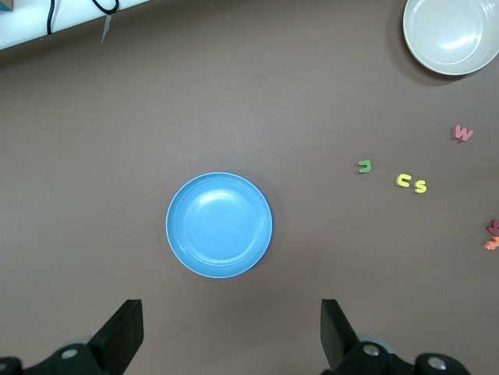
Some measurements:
The arm's lateral step to align the jaws with the blue plate located at (x=219, y=216) is 2.1 in left.
The along-axis distance from the fingertips to the blue plate located at (x=219, y=216) works out to 16.3 in.
